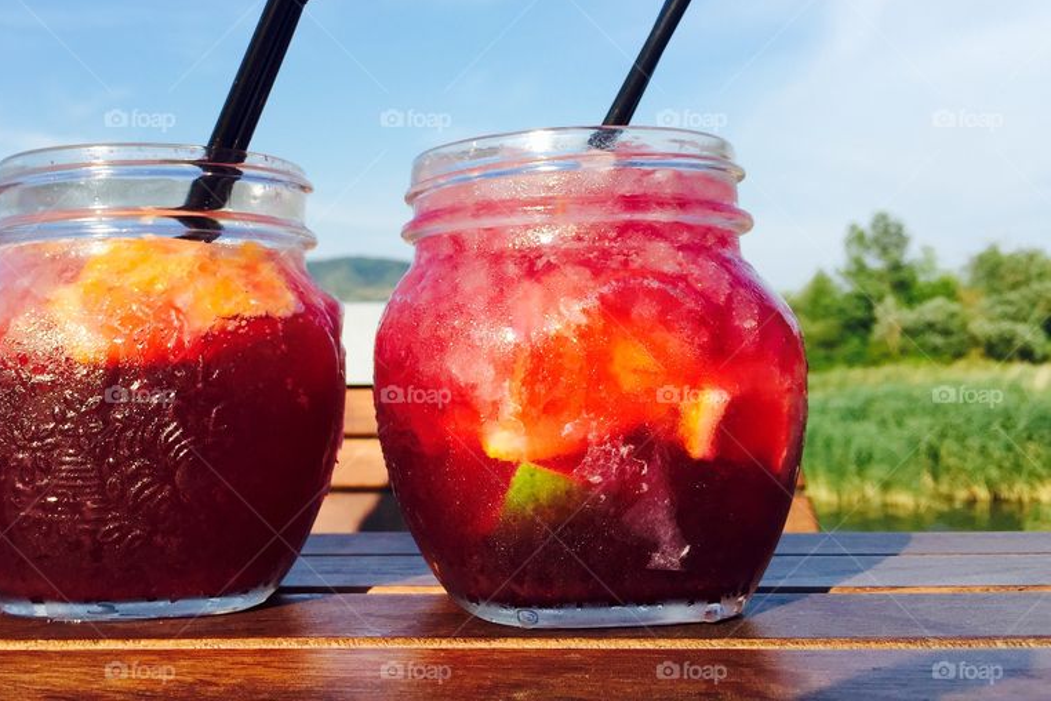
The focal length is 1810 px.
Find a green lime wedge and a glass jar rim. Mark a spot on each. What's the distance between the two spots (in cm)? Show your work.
Green lime wedge: pixel (538, 491), depth ≈ 40.1 cm
Glass jar rim: pixel (571, 148), depth ≈ 42.5 cm
Gap across the image ≈ 7.7 cm
Depth gap = 42.5 − 40.1 = 2.4 cm
Total distance = √(gap across the image² + depth gap²) = √(7.7² + 2.4²) = 8.1 cm
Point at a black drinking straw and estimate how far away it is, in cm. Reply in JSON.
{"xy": [295, 0], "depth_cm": 44.9}
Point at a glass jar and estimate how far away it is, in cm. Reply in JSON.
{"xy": [591, 381], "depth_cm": 39.9}
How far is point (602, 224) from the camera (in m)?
0.420
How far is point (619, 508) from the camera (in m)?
0.399
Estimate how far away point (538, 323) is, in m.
0.405
